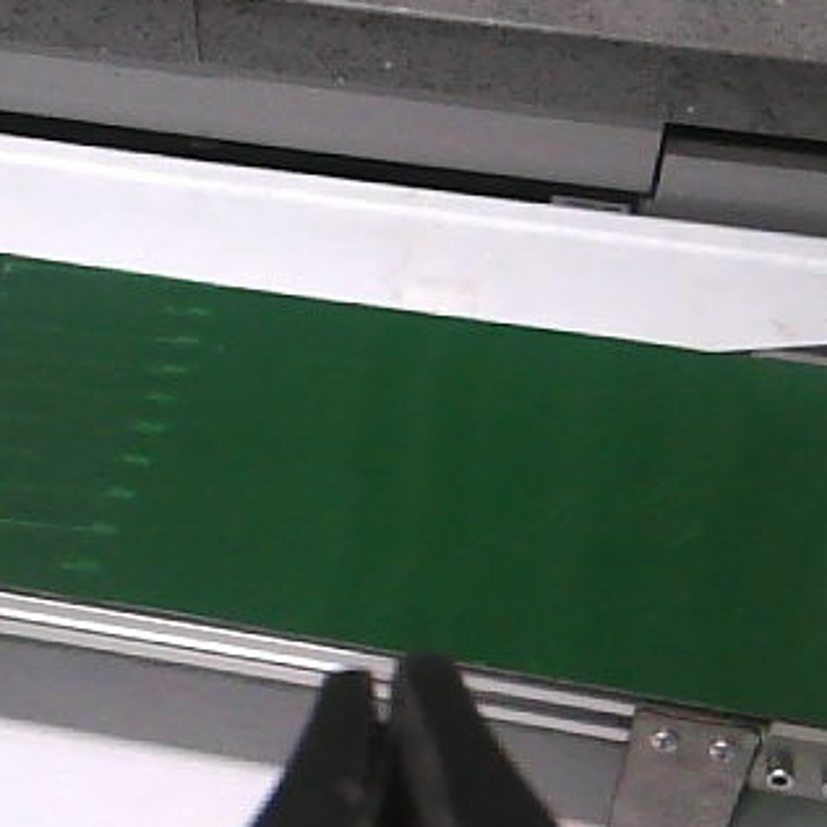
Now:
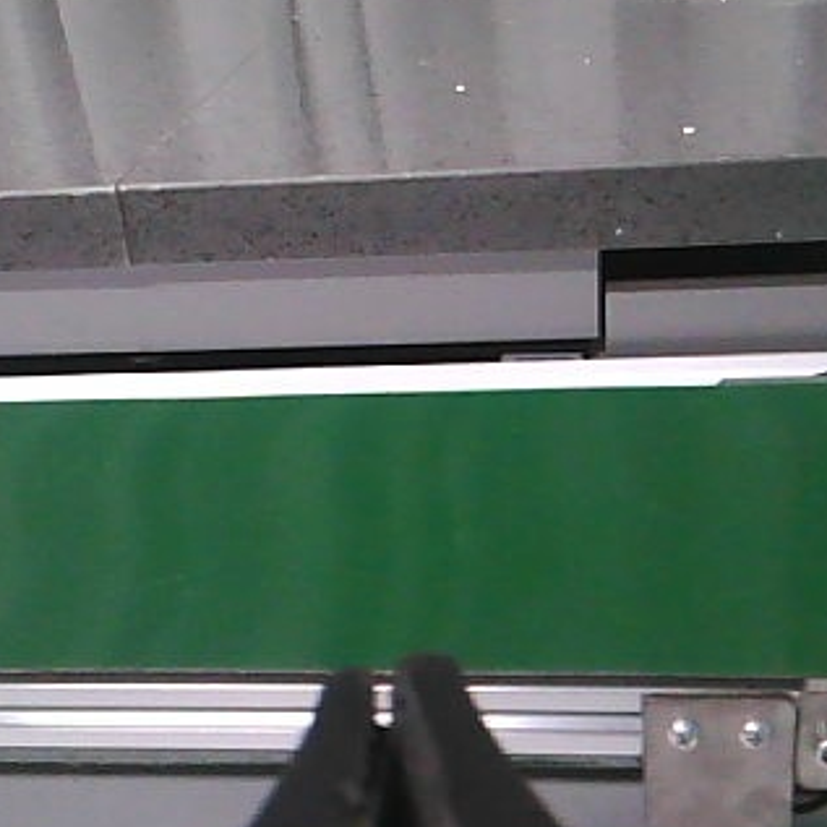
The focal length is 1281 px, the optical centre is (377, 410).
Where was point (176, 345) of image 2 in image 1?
[235, 138]
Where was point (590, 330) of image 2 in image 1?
[643, 185]
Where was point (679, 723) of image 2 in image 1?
[662, 733]
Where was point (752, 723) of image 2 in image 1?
[722, 742]
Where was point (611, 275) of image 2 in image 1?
[673, 134]
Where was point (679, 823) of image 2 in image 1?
[646, 789]
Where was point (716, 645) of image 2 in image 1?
[704, 670]
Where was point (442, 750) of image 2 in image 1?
on the gripper
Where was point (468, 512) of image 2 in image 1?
[510, 479]
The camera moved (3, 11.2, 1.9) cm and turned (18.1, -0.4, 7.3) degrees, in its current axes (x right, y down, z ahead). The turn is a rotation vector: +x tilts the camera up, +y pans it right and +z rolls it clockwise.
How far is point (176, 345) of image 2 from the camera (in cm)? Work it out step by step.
Match in image 1: (235, 138)
Lens distortion: small
With the camera's turn undone = (235, 138) rotated by (-18.1, 0.4, -7.3) degrees = (239, 566)
Disparity in y = 566 - 345 = 221 px
Pixels from centre = 566 - 410 = 156 px
Depth = (focal length * move down - pixels from centre * move ahead) / disparity = (1281 * 11.2 - 156 * 1.9) / 221 = (14347.2 - 296.4) / 221 = 14050.8 / 221 = 63.6 cm
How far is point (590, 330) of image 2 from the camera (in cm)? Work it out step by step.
Match in image 1: (643, 185)
Lens distortion: small
With the camera's turn undone = (643, 185) rotated by (-18.1, 0.4, -7.3) degrees = (645, 560)
Disparity in y = 560 - 330 = 230 px
Pixels from centre = 560 - 410 = 150 px
Depth = (focal length * move down - pixels from centre * move ahead) / disparity = (1281 * 11.2 - 150 * 1.9) / 230 = (14347.2 - 285) / 230 = 14062.2 / 230 = 61.1 cm
